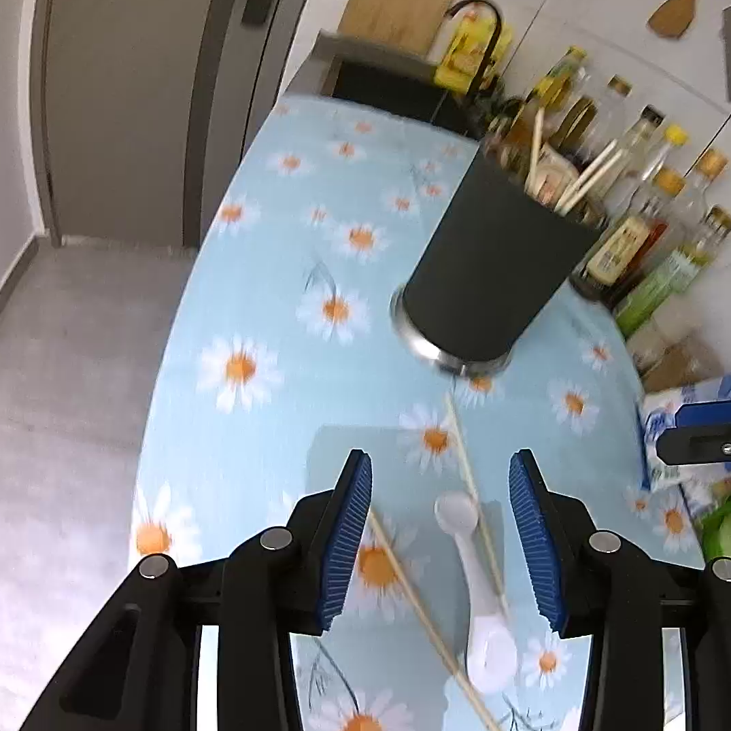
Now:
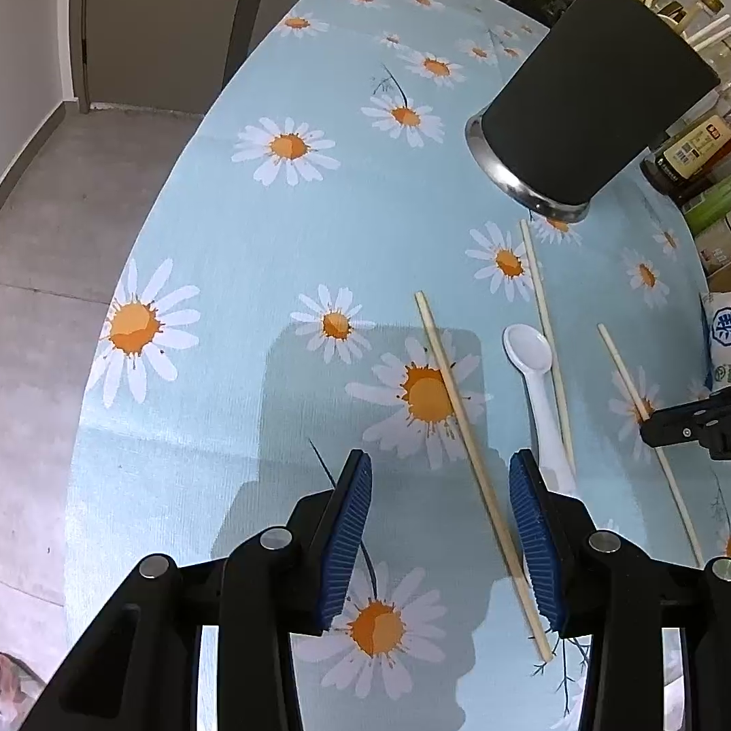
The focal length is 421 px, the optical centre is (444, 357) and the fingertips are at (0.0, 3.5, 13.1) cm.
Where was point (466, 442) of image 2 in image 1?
[411, 598]
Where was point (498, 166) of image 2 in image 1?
[420, 342]
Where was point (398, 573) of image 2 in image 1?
[373, 693]
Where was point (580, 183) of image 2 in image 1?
[494, 344]
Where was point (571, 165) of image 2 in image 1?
[486, 326]
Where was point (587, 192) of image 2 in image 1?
[506, 343]
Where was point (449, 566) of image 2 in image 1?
[410, 685]
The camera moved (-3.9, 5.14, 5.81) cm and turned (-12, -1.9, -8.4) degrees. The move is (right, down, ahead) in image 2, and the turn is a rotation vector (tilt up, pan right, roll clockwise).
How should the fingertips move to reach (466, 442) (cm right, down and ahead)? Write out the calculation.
Match in image 1: (411, 598)
Lens distortion: too large to triangulate
Estimated depth ≈ 18.9 cm
Right of the camera = (x − centre x) × depth ÷ focal length = (466 − 444) × 18.9 ÷ 421 = 1.0 cm
Down from the camera = (y − centre y) × depth ÷ focal length = (442 − 357) × 18.9 ÷ 421 = 3.8 cm
From the fingertips = (right, down, depth) − fingertips = (1.0, 3.8, 18.9) − (0.0, 3.5, 13.1) = (1.0, 0.3, 5.8) cm
Between the fingers? no
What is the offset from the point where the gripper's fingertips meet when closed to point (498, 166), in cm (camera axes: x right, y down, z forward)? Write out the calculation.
Match in image 1: (420, 342)
Lens distortion: too large to triangulate
Estimated depth ≈ 27.4 cm
Right of the camera ≈ 3.8 cm
Down from the camera ≈ -13.5 cm
From the fingertips = (right, down, depth) − fingertips = (3.8, -13.5, 27.4) − (0.0, 3.5, 13.1) = (3.8, -17.0, 14.3) cm
Between the fingers? no
